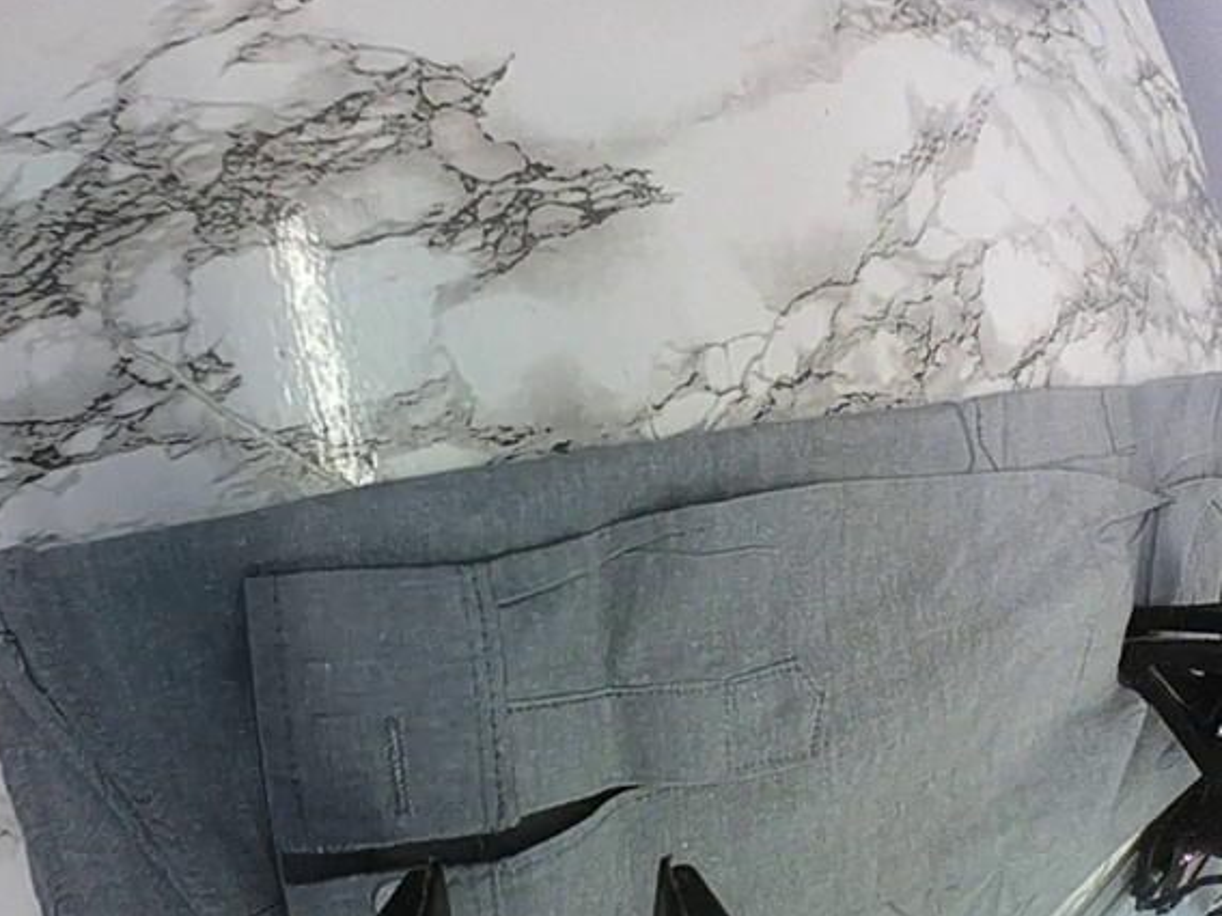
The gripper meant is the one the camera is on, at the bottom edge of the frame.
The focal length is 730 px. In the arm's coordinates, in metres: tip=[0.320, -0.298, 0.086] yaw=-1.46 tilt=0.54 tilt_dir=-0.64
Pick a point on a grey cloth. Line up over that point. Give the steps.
Grey cloth: pixel (826, 639)
Spot straight below the gripper: (441, 752)
Error right in the image: about 0.111 m
Error up in the image: about 0.014 m
Image right, in the arm's axes = (cos(yaw), sin(yaw)) = (cos(-1.46), sin(-1.46)) = (0.111, -0.994)
Image up, in the arm's axes = (-sin(yaw), cos(yaw)) = (0.994, 0.111)
Move = error right * image right + error up * image up = 0.111 * (0.111, -0.994) + 0.014 * (0.994, 0.111) = (0.026, -0.109) m
Goal = tip + move = (0.320, -0.298) + (0.026, -0.109) = (0.346, -0.407) m
Length of the move = sqrt(0.026^2 + (-0.109)^2) = 0.112 m
Already lined up (within 0.02 m)? 0.112 >= 0.02, so no
